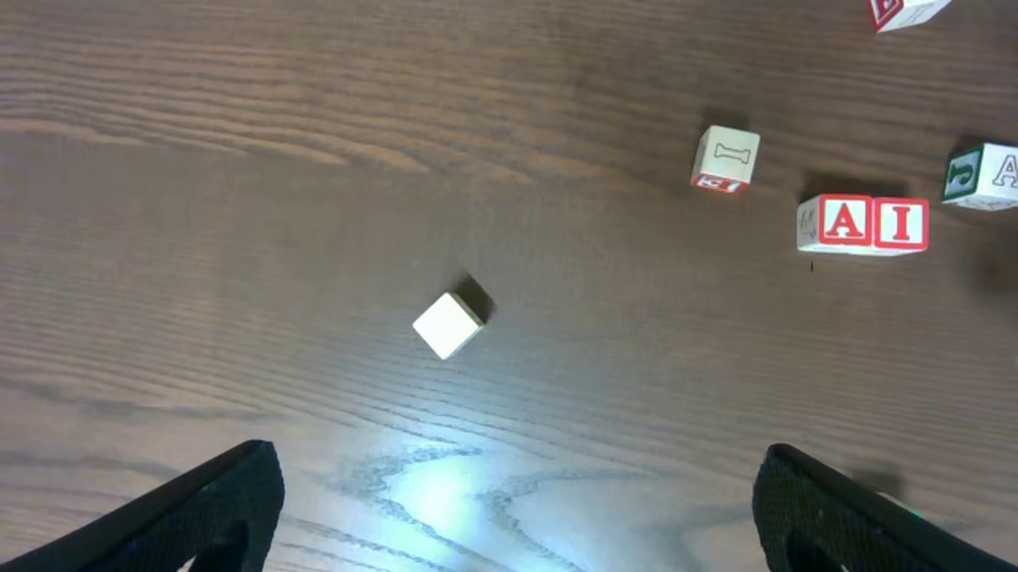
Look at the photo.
Could you tell me the width of the plain wood block located at [447, 324]? (Unit: mm) Roughly is fine. Return JSON. Answer: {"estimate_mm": 33}
How far into the scene is the plain wood block located at [447, 324], counting from the camera? (Unit: mm) Roughly is fine. Return JSON. Answer: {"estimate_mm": 318}
